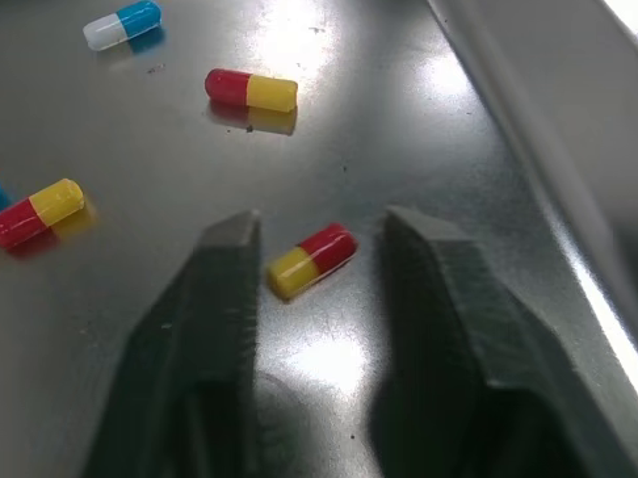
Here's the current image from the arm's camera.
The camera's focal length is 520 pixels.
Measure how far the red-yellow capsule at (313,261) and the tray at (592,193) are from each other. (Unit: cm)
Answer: Measured in 3D, the distance from the red-yellow capsule at (313,261) to the tray at (592,193) is 5.5 cm.
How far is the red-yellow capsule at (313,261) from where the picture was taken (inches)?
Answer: The red-yellow capsule at (313,261) lies at roughly 3.8 in from the camera.
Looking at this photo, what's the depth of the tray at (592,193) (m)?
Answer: In this image, the depth of the tray at (592,193) is roughly 0.097 m.
